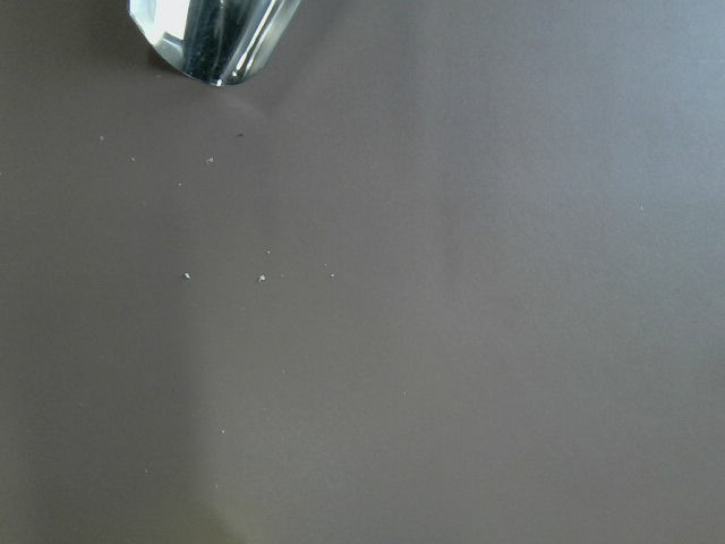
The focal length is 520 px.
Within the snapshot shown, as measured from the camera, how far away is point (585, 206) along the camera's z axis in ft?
0.995

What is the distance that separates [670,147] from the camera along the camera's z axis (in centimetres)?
30.7

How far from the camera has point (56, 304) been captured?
0.275m

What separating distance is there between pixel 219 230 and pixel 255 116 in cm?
6.4

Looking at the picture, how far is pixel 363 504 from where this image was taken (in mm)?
300

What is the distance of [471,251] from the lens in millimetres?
297

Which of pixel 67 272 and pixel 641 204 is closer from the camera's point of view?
pixel 67 272

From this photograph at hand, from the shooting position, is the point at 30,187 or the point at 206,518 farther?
the point at 206,518

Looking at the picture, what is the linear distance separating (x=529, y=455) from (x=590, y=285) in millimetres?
106

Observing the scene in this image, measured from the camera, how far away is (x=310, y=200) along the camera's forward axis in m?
0.286

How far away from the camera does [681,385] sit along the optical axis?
12.48 inches

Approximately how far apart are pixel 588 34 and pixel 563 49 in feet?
0.056

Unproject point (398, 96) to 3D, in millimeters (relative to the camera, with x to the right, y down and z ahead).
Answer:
(19, -95, 287)

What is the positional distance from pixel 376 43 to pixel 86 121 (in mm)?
158

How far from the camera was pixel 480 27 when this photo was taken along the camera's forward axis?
0.951 ft

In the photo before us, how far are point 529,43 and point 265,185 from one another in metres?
0.167

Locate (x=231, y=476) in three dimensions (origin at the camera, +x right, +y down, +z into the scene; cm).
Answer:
(-7.3, 11.5, 29.1)

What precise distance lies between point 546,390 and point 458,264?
92mm

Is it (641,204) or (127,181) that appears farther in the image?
(641,204)

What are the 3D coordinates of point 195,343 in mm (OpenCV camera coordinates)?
(-91, 40, 284)

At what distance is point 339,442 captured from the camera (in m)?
0.296
